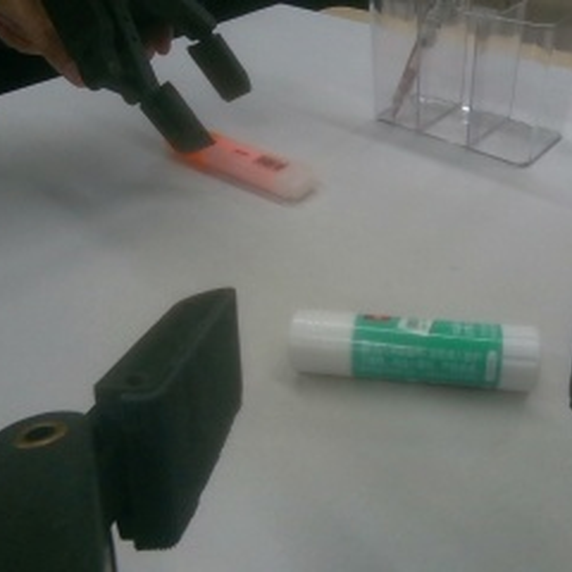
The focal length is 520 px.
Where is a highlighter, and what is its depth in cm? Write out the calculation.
Location: (263, 172)
Endpoints: (243, 184), (257, 149)
Size in the image = √((257 − 243)² + (184 − 149)²) = 38 px
True size ≈ 2.5 cm
Distance from the camera = focal length × true size ÷ size in the image = 520 × 2.5 ÷ 38 = 34.2 cm
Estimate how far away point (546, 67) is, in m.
0.288
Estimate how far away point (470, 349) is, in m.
0.193
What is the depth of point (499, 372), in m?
0.193
